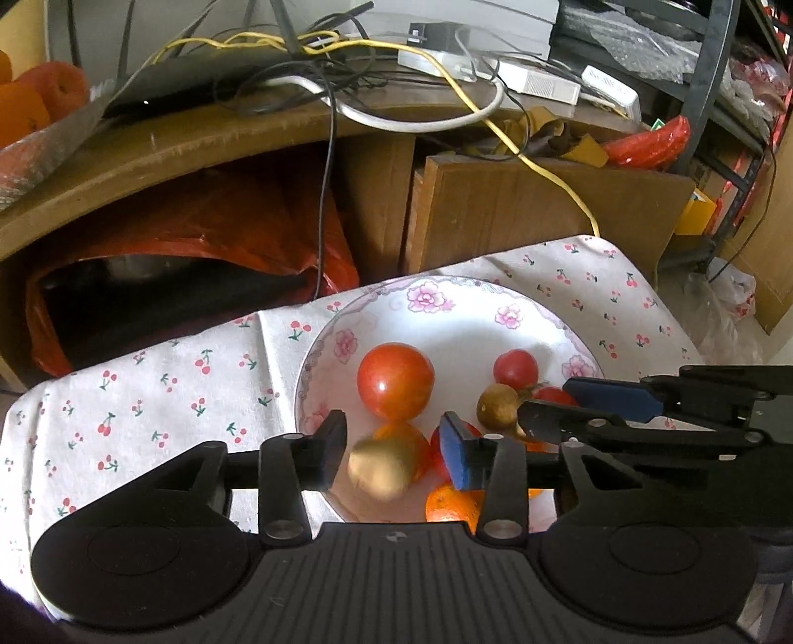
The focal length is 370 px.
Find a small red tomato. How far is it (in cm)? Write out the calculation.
Position in the image: (516, 370)
Endpoints: (508, 351), (521, 388)
Apparent span = sqrt((521 - 508)^2 + (388 - 351)^2) = 39 px
True span: about 2.4 cm
Distance from the camera = focal length * true span / apparent span = 370 * 2.4 / 39 = 22.8 cm
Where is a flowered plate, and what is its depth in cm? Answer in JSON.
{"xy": [464, 323], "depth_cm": 25.2}
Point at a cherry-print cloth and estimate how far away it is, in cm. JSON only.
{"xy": [97, 407], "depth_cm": 20.2}
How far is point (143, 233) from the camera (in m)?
0.262
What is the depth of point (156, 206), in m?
0.278
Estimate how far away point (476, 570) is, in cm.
4.9
